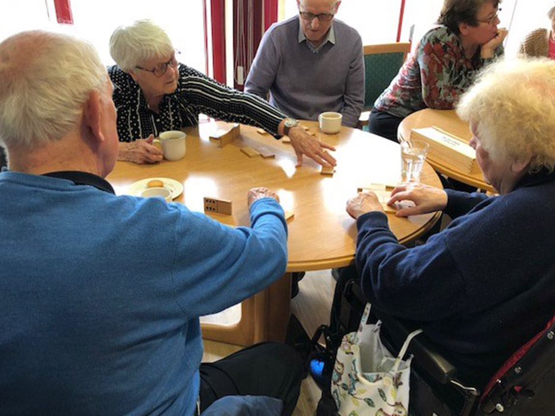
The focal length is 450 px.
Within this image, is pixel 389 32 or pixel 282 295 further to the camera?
pixel 389 32

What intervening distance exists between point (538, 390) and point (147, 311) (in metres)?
0.79

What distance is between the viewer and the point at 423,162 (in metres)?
1.56

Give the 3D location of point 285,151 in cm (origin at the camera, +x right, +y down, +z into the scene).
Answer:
(3, -22, 175)

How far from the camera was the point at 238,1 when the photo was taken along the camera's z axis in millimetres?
3219

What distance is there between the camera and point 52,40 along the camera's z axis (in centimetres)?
74

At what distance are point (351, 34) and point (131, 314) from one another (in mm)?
2226

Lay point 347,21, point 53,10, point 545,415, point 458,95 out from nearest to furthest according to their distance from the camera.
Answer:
point 545,415
point 458,95
point 53,10
point 347,21

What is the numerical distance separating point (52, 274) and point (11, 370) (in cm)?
16

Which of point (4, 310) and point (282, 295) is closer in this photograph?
point (4, 310)

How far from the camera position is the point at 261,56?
247cm

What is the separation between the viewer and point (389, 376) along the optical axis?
3.69 ft

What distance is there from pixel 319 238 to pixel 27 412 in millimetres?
760

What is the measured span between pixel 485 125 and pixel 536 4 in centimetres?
467

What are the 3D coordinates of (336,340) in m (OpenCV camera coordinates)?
(0.19, 0.43, 1.44)

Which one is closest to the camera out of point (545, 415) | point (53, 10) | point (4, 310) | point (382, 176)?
point (4, 310)

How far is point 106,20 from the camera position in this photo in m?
3.19

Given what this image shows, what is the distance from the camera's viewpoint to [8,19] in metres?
2.87

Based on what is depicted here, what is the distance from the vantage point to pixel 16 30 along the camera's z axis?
802 millimetres

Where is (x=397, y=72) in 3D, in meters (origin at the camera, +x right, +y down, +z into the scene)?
(0.82, -0.93, 3.07)

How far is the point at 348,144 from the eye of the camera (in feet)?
5.99

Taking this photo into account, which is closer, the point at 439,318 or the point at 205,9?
the point at 439,318

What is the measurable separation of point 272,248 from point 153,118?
1078mm
